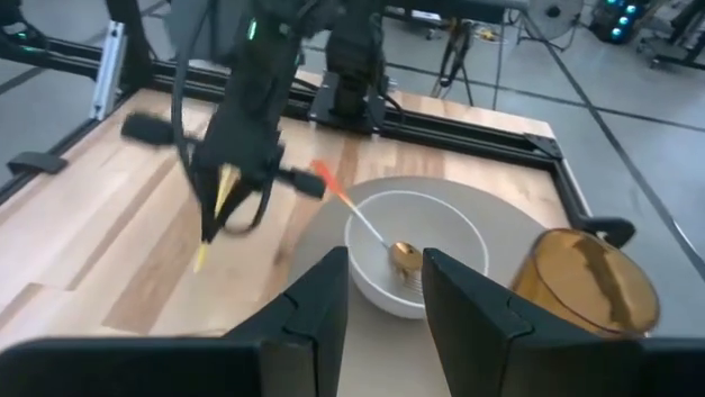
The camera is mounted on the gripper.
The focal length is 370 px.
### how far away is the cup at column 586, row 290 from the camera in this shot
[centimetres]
26.0 cm from the camera.

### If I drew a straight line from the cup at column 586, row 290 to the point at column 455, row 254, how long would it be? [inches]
Approximately 6.4 in.

